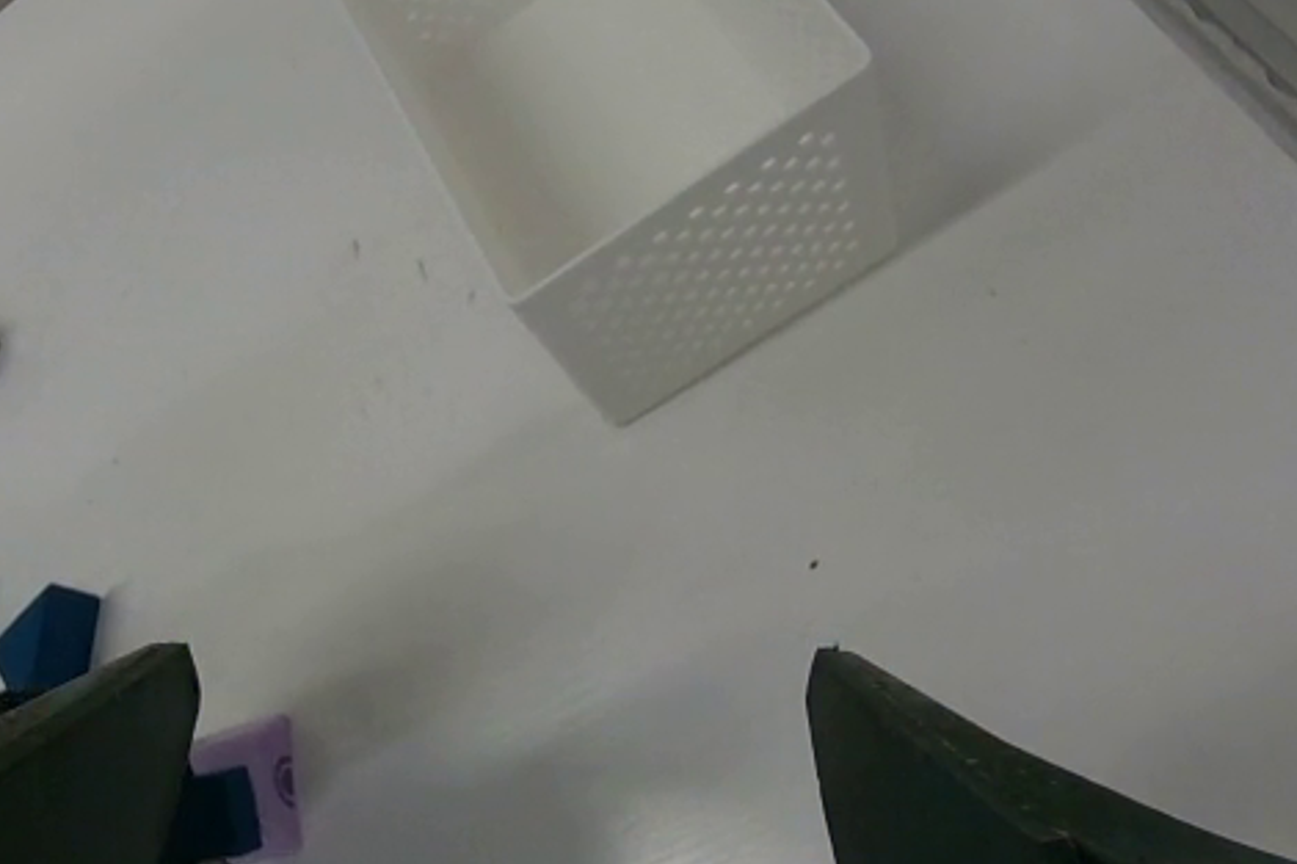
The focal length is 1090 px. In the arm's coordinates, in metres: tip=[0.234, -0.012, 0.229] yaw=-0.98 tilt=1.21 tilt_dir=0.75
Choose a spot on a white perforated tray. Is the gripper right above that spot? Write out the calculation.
White perforated tray: at (644, 114)
Going straight down, the gripper lands at: (791, 787)
Error right in the picture ≈ -0.038 m
Error up in the picture ≈ 0.259 m
Picture right, in the arm's axes = (cos(yaw), sin(yaw)) = (cos(-0.98), sin(-0.98)) = (0.557, -0.830)
Picture up, in the arm's axes = (-sin(yaw), cos(yaw)) = (0.830, 0.557)
Move = error right * picture right + error up * picture up = -0.038 * (0.557, -0.830) + 0.259 * (0.830, 0.557) = (0.194, 0.176) m
Target = tip + move = (0.234, -0.012) + (0.194, 0.176) = (0.428, 0.164) m
Distance to move = sqrt(0.194^2 + 0.176^2) = 0.262 m
Lined up (within 0.02 m)? 0.262 >= 0.02, so no
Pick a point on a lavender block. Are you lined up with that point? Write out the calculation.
Lavender block: at (258, 749)
Going straight down, the gripper lands at: (791, 787)
Error right in the picture ≈ -0.189 m
Error up in the picture ≈ 0.017 m
Picture right, in the arm's axes = (cos(yaw), sin(yaw)) = (cos(-0.98), sin(-0.98)) = (0.557, -0.830)
Picture up, in the arm's axes = (-sin(yaw), cos(yaw)) = (0.830, 0.557)
Move = error right * picture right + error up * picture up = -0.189 * (0.557, -0.830) + 0.017 * (0.830, 0.557) = (-0.091, 0.166) m
Target = tip + move = (0.234, -0.012) + (-0.091, 0.166) = (0.143, 0.154) m
Distance to move = sqrt((-0.091)^2 + 0.166^2) = 0.189 m
Lined up (within 0.02 m)? 0.189 >= 0.02, so no
